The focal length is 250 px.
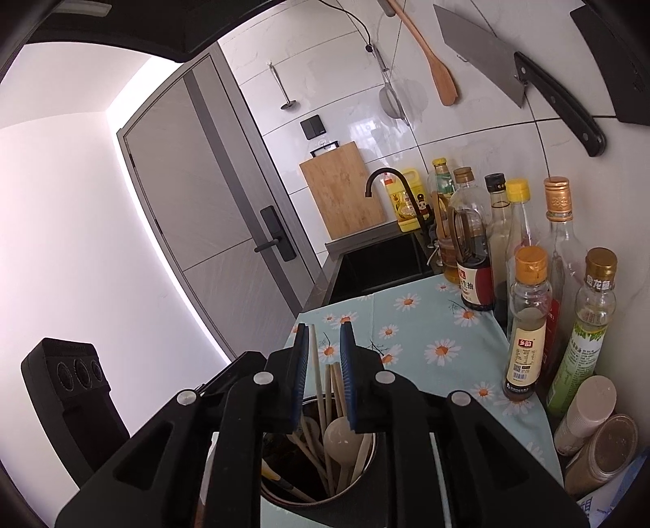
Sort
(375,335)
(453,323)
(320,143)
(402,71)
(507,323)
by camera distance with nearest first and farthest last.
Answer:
(507,323), (453,323), (375,335), (402,71), (320,143)

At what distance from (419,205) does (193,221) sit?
1.153 meters

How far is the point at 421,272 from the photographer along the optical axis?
1.000 metres

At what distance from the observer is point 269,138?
97.9cm

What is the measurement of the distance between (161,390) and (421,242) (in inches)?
60.81

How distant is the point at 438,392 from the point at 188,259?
1.460m

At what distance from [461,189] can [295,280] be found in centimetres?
100.7

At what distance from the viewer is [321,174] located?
98.9 cm

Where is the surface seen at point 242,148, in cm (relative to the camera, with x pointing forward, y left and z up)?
(103.0, 37.4, 57.1)

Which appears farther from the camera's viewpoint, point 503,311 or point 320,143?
point 320,143

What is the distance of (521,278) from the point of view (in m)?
0.174

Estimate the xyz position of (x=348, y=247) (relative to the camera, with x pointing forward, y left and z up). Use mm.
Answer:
(1087, -114, 97)

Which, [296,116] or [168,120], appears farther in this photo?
[168,120]

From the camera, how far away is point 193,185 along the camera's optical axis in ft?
3.793

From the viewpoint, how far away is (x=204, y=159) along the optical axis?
1.085 meters

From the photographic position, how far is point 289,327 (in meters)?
1.419

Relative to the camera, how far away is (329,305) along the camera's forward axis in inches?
27.07
